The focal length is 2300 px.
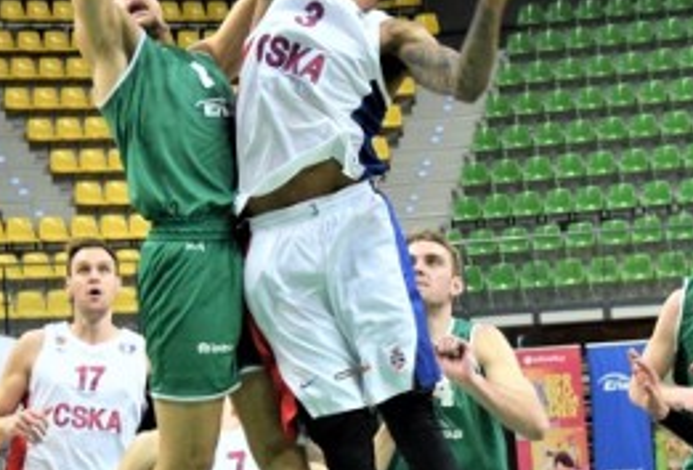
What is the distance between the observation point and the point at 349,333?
19.4 feet

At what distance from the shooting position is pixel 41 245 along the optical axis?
2877cm

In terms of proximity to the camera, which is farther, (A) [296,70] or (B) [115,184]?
(B) [115,184]

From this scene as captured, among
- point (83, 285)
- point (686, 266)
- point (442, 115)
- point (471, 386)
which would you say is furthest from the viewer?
point (442, 115)

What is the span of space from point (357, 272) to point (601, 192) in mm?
22750

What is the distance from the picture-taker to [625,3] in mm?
32009

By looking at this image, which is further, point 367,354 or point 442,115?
point 442,115

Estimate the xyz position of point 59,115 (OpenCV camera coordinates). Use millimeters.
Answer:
(-3962, -1651, 31817)

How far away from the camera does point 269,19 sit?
20.0ft

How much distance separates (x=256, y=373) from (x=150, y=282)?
388 millimetres

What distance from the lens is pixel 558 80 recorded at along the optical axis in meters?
30.9

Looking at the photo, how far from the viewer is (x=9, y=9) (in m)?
33.2

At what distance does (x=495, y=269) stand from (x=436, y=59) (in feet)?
69.4

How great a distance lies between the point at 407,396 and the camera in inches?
235

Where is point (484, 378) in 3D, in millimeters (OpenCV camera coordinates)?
(450, 467, 7503)

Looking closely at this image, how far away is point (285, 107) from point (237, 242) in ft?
1.33

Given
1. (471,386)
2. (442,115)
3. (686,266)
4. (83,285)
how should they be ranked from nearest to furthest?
1. (471,386)
2. (83,285)
3. (686,266)
4. (442,115)

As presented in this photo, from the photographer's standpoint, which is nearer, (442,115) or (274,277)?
(274,277)

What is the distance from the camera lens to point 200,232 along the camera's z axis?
241 inches

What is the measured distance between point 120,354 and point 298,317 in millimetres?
3351

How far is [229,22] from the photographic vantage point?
6.69 m

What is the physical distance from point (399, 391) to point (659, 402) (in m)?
1.63

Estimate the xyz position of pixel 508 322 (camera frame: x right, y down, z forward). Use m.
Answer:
(1.91, 1.03, 27.18)
